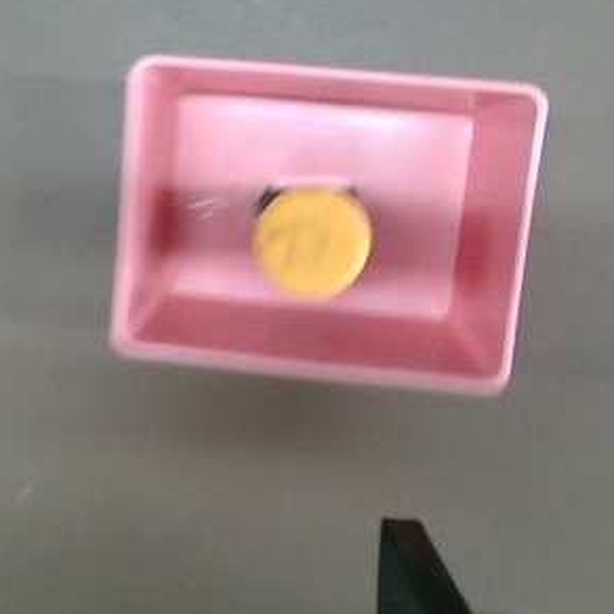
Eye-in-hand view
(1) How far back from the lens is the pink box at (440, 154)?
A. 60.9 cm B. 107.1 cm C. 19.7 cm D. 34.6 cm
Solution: D. 34.6 cm
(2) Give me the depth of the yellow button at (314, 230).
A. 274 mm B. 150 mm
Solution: A. 274 mm
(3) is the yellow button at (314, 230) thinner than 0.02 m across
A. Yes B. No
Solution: B. No
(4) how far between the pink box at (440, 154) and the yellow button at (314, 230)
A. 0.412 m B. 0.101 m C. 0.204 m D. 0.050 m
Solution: B. 0.101 m
